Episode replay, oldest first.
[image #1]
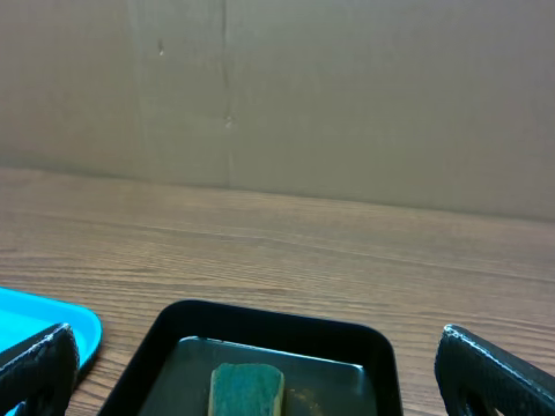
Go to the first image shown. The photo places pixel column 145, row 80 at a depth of 58.4 cm.
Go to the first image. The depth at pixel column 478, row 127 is 54.0 cm.
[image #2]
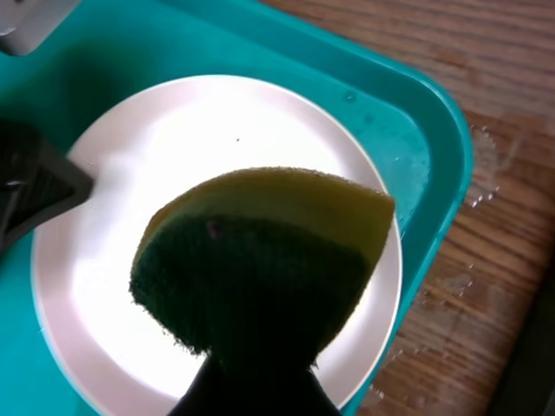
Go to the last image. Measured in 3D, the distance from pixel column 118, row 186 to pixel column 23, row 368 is 12.0 cm.
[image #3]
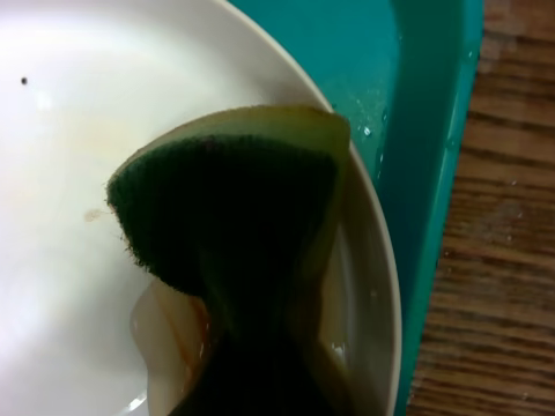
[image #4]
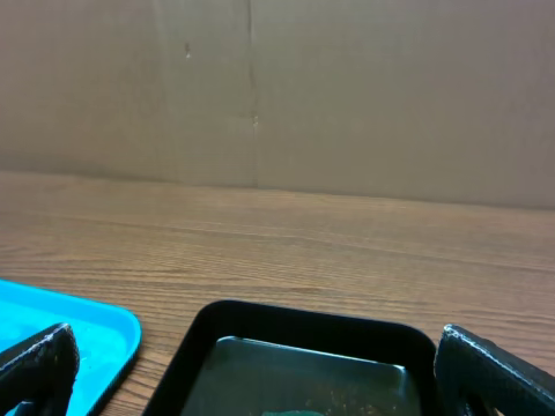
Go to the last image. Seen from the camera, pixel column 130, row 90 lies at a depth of 62.2 cm.
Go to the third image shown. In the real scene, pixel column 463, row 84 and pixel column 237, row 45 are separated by 5.7 cm, point to point.
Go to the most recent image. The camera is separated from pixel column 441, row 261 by 45.7 cm.
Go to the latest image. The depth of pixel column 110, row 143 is 68.4 cm.
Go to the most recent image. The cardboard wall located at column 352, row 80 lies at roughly 55.0 cm from the camera.
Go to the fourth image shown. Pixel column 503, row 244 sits 49.3 cm from the camera.
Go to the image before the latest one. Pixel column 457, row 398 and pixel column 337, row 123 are 8.5 cm apart.
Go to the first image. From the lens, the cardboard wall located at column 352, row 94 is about 54.6 cm away.
